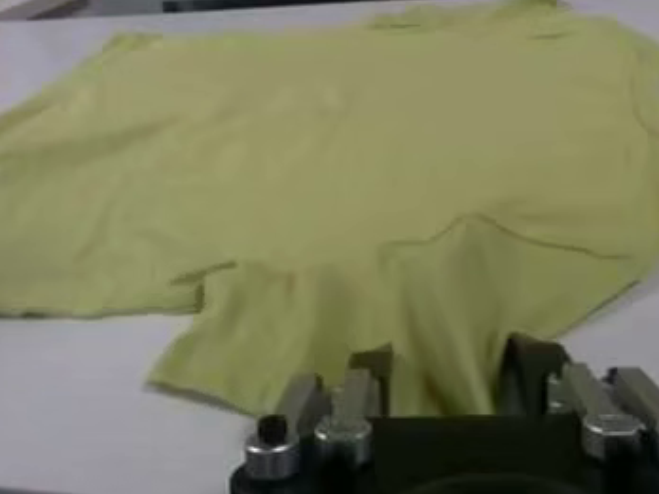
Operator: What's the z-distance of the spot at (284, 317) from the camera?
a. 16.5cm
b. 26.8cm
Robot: b.
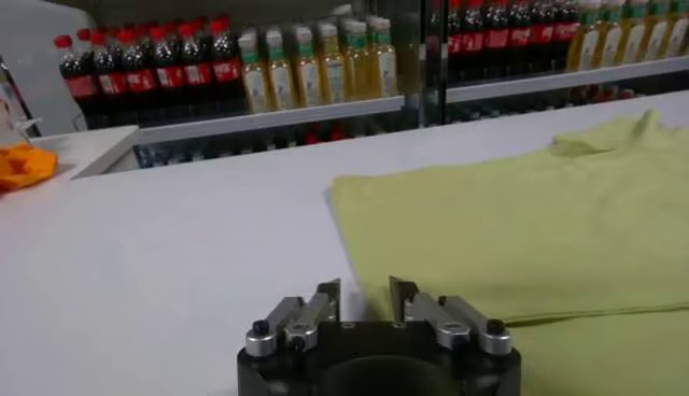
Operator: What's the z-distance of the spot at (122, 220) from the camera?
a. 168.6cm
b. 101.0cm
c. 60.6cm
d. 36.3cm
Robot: d.
